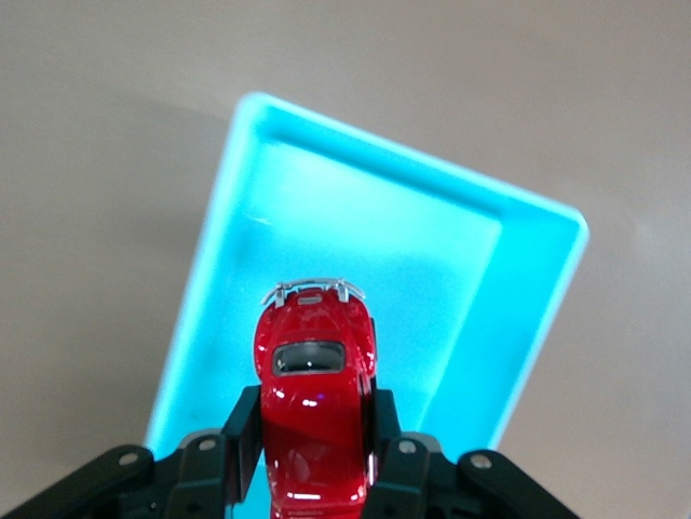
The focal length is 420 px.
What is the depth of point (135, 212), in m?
0.341
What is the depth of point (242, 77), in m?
0.331
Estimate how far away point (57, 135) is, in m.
0.323
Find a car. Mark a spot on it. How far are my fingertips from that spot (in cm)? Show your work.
Where the fingertips would meet: pixel (320, 413), depth: about 16.4 cm
Car: pixel (315, 343), depth: about 13.9 cm
Ahead = object depth - fingertip depth = 13.9 - 16.4 = -2.5 cm
Right of the fingertips: about 0.0 cm
Down from the fingertips: about -3.2 cm
Total distance = sqrt(ahead^2 + right^2 + down^2) = sqrt((-2.5)^2 + 0.0^2 + (-3.2)^2) = 4.1 cm
